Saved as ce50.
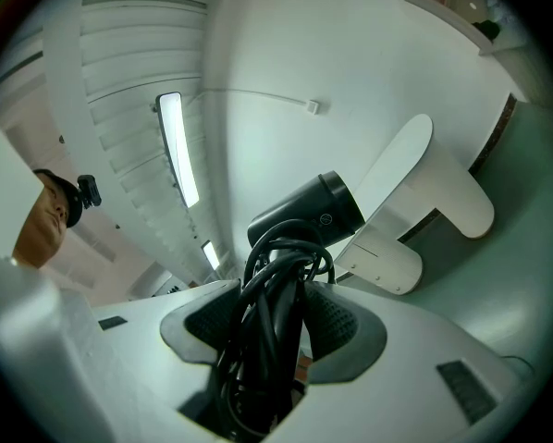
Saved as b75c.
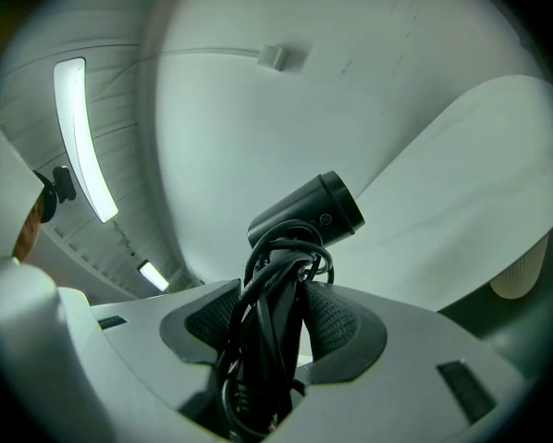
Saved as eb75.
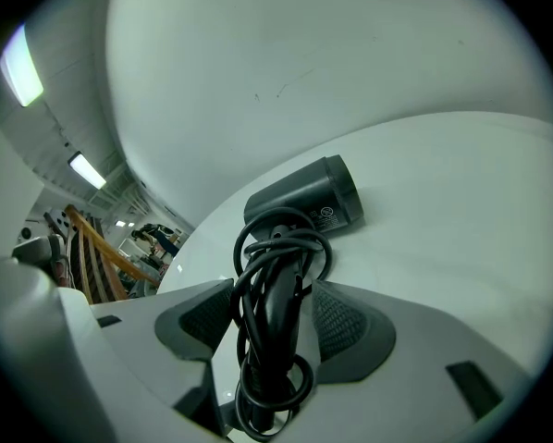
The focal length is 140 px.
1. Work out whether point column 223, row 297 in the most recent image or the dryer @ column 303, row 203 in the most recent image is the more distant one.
dryer @ column 303, row 203 in the most recent image
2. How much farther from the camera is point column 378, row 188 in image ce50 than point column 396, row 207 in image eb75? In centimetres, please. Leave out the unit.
53.5
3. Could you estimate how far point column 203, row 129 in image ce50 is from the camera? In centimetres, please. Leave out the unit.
141.6
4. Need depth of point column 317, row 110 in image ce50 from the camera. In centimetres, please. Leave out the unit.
82.8
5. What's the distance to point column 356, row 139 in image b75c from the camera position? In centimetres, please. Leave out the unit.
44.2
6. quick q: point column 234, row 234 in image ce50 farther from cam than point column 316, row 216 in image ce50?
yes
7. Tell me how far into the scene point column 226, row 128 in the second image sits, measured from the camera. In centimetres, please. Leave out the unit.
60.2
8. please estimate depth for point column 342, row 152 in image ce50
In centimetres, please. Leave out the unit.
95.0
